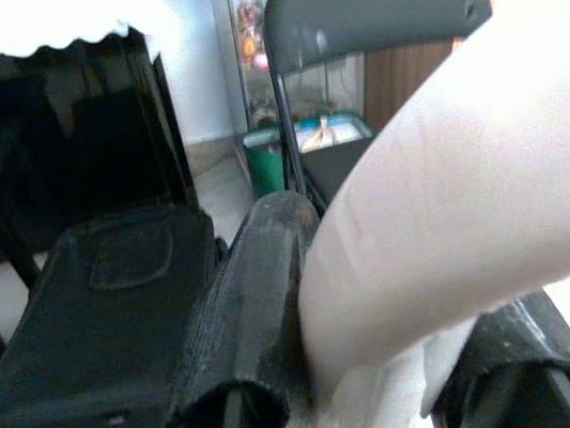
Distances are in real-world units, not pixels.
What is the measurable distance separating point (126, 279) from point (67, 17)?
49.0cm

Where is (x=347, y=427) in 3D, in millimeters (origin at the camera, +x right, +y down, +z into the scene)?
(10, 33, 68)

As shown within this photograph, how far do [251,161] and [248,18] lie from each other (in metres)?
0.443

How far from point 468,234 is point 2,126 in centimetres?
111.7

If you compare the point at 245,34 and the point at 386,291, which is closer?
the point at 386,291

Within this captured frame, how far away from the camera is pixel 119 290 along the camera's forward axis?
0.849m

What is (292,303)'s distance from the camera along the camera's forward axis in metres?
0.065

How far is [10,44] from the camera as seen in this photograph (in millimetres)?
701

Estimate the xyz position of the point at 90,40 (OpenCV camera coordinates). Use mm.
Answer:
(-336, -300, 729)

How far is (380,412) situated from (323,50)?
2.390 ft

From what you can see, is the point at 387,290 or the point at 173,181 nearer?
the point at 387,290

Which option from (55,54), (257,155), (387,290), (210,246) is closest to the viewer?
(387,290)

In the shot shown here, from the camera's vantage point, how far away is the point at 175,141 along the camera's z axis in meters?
1.037

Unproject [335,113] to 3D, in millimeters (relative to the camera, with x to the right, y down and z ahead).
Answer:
(150, -299, 1275)

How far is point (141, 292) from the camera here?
0.835 meters

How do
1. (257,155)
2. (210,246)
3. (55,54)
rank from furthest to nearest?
(257,155) → (210,246) → (55,54)

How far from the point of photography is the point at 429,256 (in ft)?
0.199

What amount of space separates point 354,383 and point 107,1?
31.94 inches

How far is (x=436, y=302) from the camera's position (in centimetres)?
6.1

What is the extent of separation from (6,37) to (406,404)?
2.798 feet

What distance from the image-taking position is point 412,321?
2.48 inches

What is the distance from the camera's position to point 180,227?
969 millimetres

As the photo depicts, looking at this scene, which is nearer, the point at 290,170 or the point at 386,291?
the point at 386,291
